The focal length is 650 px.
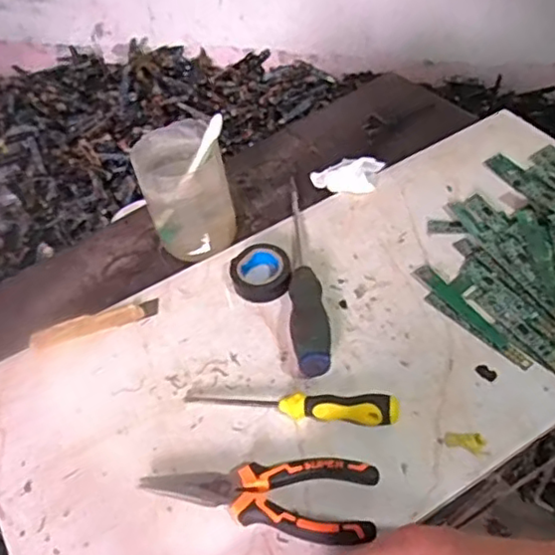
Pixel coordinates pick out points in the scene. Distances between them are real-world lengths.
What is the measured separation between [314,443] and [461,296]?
176mm

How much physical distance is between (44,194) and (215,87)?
41.8 centimetres

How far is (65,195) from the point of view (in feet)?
4.194

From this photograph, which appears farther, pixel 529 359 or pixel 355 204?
pixel 355 204

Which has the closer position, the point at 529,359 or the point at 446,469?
the point at 446,469

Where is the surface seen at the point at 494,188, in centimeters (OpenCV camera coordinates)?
(20.6, -8.4, 60.7)

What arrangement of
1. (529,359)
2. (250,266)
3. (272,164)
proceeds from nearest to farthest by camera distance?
1. (529,359)
2. (250,266)
3. (272,164)

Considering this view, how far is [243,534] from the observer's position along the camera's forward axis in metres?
0.416

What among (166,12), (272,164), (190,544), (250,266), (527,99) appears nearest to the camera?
(190,544)

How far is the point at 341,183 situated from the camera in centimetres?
62.3

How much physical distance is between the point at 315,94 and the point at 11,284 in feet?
2.981

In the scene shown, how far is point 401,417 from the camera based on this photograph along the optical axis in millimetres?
462

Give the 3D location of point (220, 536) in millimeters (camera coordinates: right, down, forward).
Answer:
(-37, 168, 417)

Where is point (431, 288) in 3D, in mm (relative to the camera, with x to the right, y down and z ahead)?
(129, 10, 537)

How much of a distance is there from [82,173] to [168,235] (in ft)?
2.575

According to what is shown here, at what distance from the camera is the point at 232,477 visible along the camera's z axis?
1.405 feet

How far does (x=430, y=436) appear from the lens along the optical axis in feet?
1.482

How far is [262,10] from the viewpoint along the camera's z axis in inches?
52.03

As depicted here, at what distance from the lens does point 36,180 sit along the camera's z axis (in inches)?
52.09

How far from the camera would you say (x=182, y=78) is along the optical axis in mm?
1402

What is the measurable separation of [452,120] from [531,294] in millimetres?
261

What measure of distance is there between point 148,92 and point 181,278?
925 mm
